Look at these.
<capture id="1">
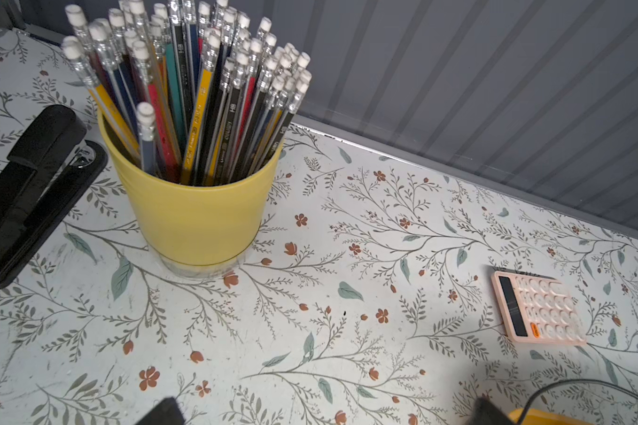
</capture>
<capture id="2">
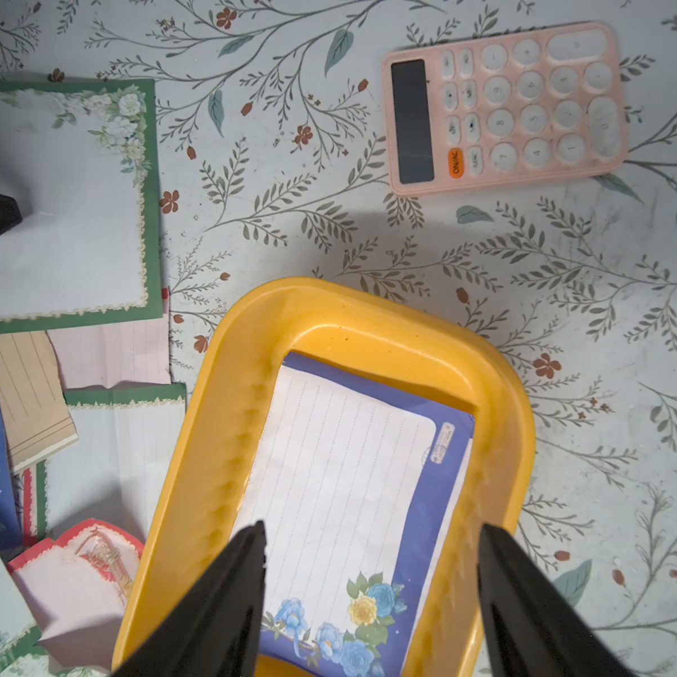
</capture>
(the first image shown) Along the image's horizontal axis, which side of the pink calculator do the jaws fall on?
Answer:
left
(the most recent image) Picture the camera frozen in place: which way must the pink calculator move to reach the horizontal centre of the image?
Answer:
left
